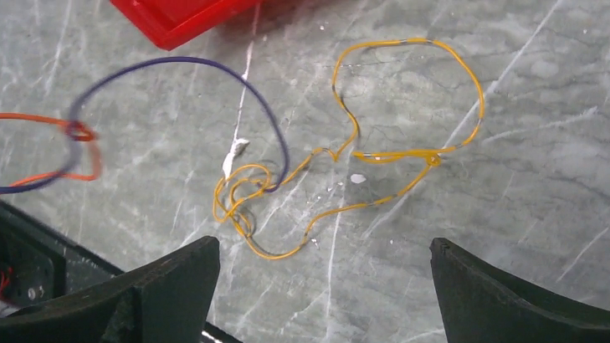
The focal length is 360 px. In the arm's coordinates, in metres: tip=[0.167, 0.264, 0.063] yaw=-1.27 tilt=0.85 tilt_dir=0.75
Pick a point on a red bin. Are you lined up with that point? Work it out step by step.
Red bin: at (171, 21)
Where the gripper would land if lowered straight down: (370, 222)
Error right in the picture: about -0.096 m
Error up in the picture: about 0.106 m
Picture right, in the arm's axes = (cos(yaw), sin(yaw)) = (cos(-1.27), sin(-1.27)) = (0.296, -0.955)
Picture up, in the arm's axes = (-sin(yaw), cos(yaw)) = (0.955, 0.296)
Move = error right * picture right + error up * picture up = -0.096 * (0.296, -0.955) + 0.106 * (0.955, 0.296) = (0.073, 0.123) m
New position = tip + move = (0.167, 0.264) + (0.073, 0.123) = (0.240, 0.387) m
Length of the move = sqrt(0.073^2 + 0.123^2) = 0.143 m
Lined up (within 0.02 m)? 0.143 >= 0.02, so no
